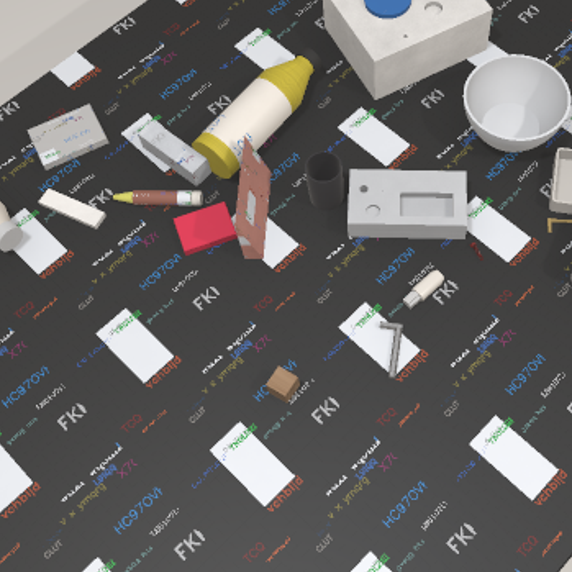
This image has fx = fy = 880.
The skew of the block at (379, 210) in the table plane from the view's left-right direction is 4°.
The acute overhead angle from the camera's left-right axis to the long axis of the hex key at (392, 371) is 80°.
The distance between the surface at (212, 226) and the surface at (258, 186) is 67 millimeters.
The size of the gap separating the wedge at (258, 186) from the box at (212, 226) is 10 millimeters.
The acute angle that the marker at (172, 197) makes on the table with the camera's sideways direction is 4°.
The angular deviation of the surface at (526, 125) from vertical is 90°.
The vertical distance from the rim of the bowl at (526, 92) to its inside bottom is 55 millimeters.
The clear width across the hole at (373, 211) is 15 millimeters.
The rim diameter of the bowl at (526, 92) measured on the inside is 111 millimeters.
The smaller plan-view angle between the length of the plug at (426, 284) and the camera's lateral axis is 41°.
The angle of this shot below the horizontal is 64°.
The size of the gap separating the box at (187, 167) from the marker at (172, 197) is 12 millimeters.
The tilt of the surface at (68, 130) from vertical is 90°.
